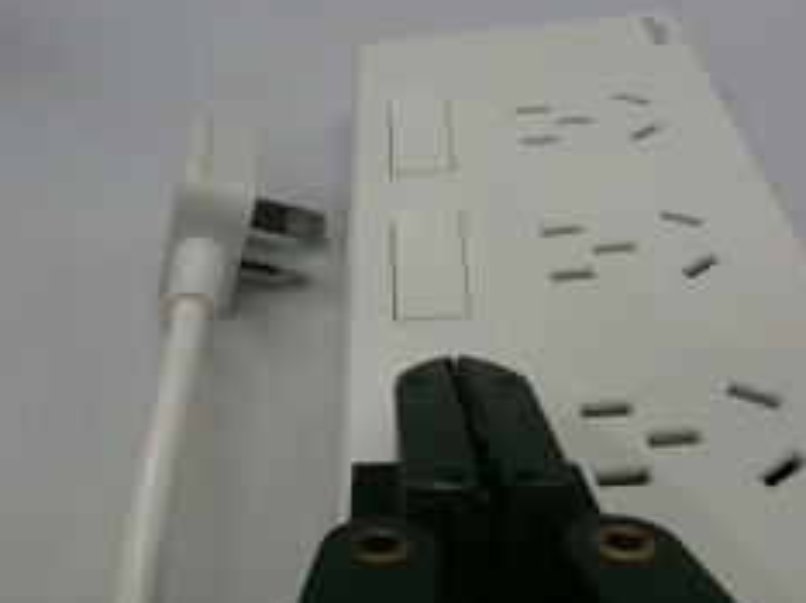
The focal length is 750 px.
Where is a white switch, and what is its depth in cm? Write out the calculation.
Pixel: (432, 273)
Edges: (394, 265), (463, 265)
Span in the image = 463 - 394 = 69 px
Actual span ≈ 1.3 cm
Depth = focal length · actual span / span in the image = 750 · 1.3 / 69 = 14.1 cm
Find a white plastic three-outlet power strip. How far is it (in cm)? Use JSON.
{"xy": [576, 249], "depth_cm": 14.2}
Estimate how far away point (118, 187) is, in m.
0.215
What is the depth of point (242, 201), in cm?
15.4
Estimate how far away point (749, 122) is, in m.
0.202
